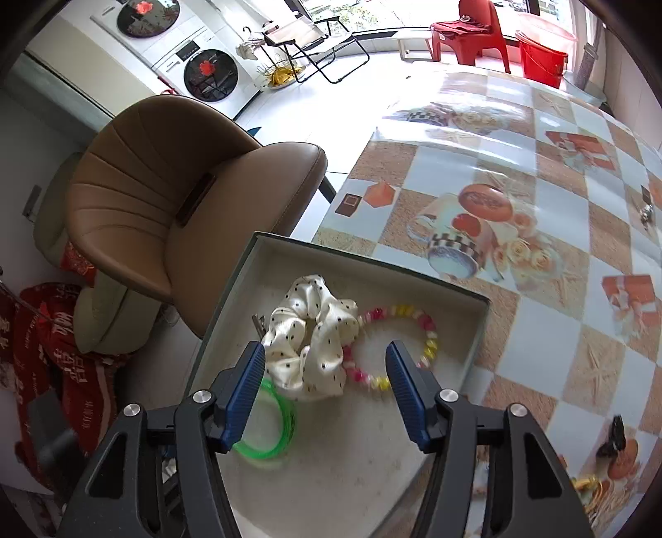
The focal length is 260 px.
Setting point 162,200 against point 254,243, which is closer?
point 254,243

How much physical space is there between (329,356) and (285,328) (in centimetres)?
4.1

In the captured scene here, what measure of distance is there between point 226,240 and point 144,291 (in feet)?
0.836

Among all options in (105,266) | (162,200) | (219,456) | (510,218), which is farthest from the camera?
(162,200)

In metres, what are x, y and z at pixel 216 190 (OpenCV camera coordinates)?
(-0.281, -0.239, 0.590)

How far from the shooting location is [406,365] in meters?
0.092

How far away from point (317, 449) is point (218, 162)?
73.4cm

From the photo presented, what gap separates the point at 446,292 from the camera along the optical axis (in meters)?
0.158

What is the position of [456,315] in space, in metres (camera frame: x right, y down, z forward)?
(0.095, 0.024, 0.165)

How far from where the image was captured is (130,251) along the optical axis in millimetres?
518

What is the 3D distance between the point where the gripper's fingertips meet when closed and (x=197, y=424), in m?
0.078

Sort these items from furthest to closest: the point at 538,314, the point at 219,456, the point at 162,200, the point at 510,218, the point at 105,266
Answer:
the point at 162,200, the point at 105,266, the point at 219,456, the point at 510,218, the point at 538,314

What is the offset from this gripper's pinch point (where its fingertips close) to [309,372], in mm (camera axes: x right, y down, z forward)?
(-10, 19, 20)

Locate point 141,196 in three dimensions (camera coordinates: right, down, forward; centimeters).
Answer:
(-54.4, -25.6, 58.4)

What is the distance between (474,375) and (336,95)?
5.526ft

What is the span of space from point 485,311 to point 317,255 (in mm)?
137

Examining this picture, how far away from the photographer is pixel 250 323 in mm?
244

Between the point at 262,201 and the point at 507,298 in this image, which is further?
the point at 262,201

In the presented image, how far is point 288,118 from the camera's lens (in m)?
1.394

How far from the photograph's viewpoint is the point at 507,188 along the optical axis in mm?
182

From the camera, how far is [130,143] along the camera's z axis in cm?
50.0

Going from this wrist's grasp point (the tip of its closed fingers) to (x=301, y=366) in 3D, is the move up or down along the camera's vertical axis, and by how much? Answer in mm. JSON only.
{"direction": "down", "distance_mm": 19}

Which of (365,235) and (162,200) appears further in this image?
(162,200)

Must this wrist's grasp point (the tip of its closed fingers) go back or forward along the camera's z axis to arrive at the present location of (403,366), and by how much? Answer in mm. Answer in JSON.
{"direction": "back", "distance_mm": 37}

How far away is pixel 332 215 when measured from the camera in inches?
9.90

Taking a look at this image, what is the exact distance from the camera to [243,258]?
9.29 inches

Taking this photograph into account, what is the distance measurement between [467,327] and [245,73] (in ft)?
7.875
